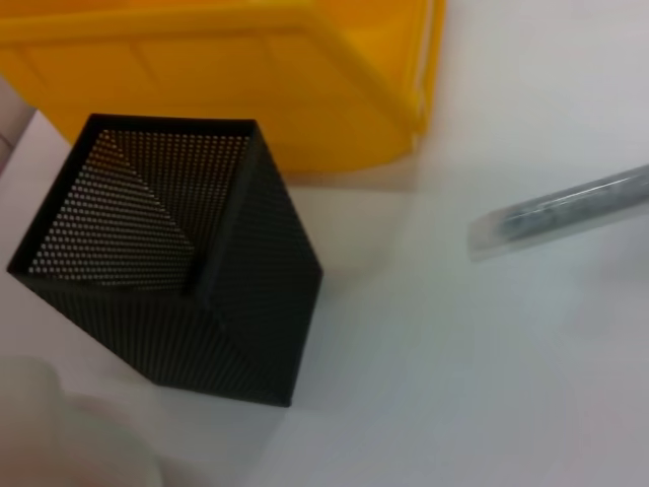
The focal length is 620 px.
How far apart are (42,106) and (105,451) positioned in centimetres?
19.0

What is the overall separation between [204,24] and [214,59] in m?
0.021

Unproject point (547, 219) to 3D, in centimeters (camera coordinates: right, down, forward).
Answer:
(10.8, -1.3, 29.2)

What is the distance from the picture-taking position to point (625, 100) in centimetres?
32.5

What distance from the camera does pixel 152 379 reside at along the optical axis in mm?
293

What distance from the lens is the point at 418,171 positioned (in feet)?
1.092

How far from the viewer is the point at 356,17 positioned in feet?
1.279

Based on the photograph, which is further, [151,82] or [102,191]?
[151,82]

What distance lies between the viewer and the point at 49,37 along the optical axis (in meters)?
0.279

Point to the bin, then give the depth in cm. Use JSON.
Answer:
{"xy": [255, 82], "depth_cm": 28.5}

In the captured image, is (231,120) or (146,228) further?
(146,228)

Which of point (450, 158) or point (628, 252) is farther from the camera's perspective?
point (450, 158)

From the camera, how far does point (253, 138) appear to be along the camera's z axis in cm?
22.0

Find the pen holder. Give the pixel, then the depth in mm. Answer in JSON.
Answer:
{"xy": [173, 275], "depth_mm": 300}

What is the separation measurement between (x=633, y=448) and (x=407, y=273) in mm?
119

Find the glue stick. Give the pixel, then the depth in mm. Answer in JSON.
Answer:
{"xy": [568, 208], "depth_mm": 289}

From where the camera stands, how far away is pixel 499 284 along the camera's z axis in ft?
0.941

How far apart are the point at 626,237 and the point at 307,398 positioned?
16.2 cm

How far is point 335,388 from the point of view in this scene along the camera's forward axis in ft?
0.917

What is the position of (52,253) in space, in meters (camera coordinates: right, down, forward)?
(-0.096, 0.002, 0.225)
